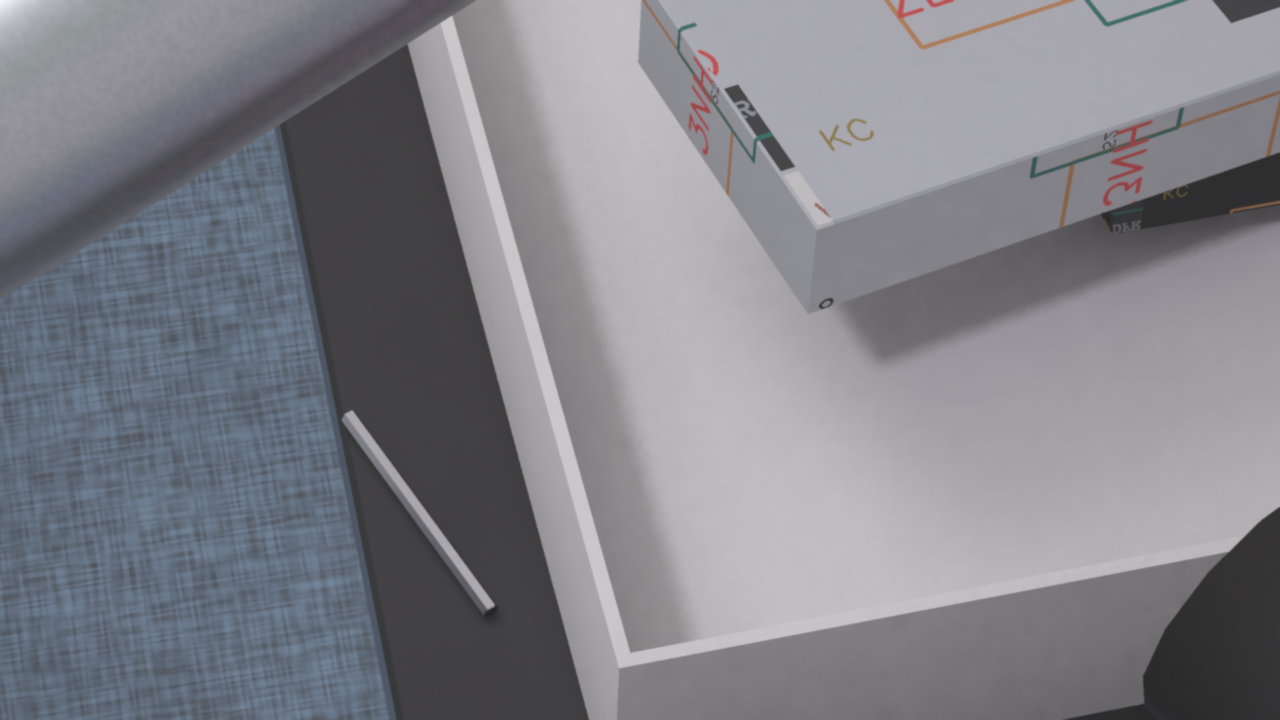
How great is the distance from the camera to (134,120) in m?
0.496

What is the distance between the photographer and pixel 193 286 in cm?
217.4

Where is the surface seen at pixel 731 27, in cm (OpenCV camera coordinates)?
(2.7, -9.8, 110.8)

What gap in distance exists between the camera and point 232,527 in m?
2.077

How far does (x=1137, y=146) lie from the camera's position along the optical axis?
3.602 ft

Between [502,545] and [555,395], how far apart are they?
0.076 metres

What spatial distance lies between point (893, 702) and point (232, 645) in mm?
1022

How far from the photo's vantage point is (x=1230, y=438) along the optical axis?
1141 mm

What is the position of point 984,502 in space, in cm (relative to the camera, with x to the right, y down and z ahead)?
(10.3, 4.2, 112.5)

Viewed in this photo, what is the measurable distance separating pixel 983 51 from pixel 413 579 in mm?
228

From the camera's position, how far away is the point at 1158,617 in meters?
1.050

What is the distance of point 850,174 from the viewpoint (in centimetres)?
107.0

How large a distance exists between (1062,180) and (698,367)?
13.1 centimetres

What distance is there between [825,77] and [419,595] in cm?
19.2

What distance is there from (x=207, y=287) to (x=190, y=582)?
0.202m

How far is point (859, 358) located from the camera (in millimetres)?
1155

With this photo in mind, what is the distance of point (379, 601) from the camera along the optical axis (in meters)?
1.102

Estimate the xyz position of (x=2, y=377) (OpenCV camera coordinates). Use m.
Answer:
(-0.360, 0.010, 2.132)
